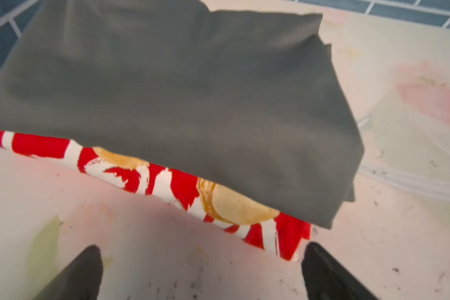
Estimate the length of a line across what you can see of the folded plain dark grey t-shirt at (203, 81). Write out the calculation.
Physical size ≈ 22.8 cm
Opposite edges: (25, 28), (357, 128)
Size in pixels = √((357 − 25)² + (128 − 28)²) = 347 px
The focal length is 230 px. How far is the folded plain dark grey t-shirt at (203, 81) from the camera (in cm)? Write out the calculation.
Depth = focal length × physical size / size in pixels = 230 × 22.8 / 347 = 15.1 cm
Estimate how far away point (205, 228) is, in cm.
17.4
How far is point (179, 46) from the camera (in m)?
0.188
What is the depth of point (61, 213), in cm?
17.8
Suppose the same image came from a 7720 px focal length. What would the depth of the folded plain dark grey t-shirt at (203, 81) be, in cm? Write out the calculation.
Depth = focal length × physical size / size in pixels = 7720 × 22.8 / 347 = 507.3 cm
